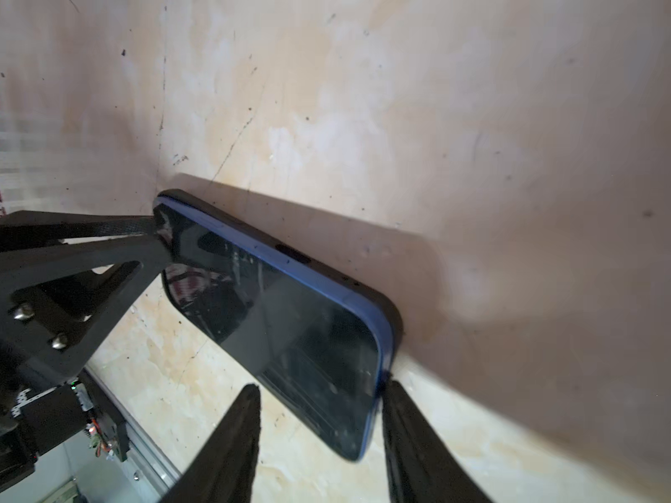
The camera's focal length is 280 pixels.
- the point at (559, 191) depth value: 7 cm
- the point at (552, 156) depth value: 7 cm
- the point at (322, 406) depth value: 12 cm
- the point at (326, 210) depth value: 11 cm
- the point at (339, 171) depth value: 10 cm
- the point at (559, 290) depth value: 8 cm
